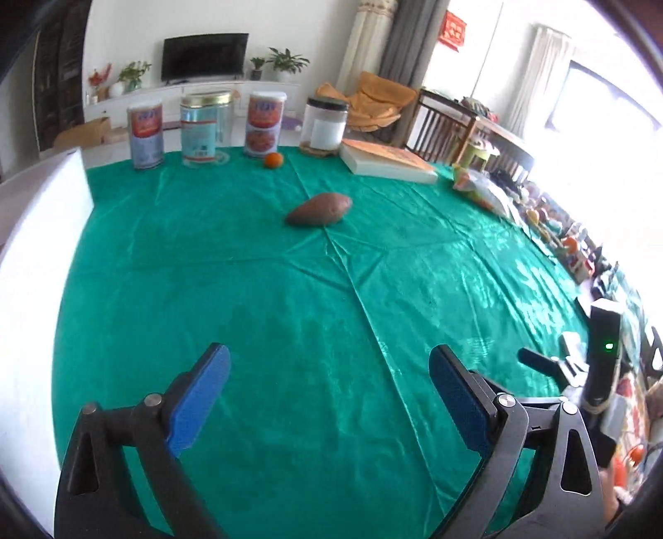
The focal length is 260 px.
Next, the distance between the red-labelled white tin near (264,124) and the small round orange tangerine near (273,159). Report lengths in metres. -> 0.065 metres
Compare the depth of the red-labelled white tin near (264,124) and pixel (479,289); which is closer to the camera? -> Pixel (479,289)
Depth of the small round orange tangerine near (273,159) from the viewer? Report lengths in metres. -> 0.375 metres
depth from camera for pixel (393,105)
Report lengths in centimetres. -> 182.3 centimetres
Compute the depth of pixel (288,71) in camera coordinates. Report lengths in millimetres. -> 1972 millimetres
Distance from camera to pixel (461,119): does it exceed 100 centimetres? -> Yes
